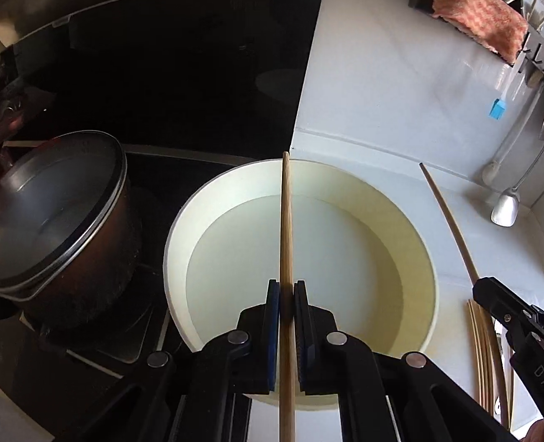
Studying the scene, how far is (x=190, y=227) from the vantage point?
274 mm

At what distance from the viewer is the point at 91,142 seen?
7.89 inches

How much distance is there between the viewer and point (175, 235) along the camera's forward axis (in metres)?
0.24

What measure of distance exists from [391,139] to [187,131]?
1.249ft

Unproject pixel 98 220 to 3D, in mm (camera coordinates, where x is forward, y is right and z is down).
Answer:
(147, -119, 0)

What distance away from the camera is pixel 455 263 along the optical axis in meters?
0.35

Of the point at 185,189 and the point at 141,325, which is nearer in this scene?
the point at 141,325

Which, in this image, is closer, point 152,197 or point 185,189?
point 152,197

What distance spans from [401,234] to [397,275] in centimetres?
5.5

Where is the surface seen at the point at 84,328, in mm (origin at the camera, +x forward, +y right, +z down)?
(186, -186, 103)

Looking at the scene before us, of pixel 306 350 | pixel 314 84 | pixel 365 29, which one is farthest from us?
pixel 314 84

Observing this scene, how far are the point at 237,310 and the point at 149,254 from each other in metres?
0.11

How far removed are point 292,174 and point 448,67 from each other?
13.73 inches

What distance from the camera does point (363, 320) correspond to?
0.26 meters

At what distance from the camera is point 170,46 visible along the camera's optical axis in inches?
11.47

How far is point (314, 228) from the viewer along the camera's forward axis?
33.5cm

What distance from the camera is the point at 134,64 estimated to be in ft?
1.03

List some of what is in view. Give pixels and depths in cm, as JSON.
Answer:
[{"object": "white basin", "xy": [419, 245], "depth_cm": 27.3}]
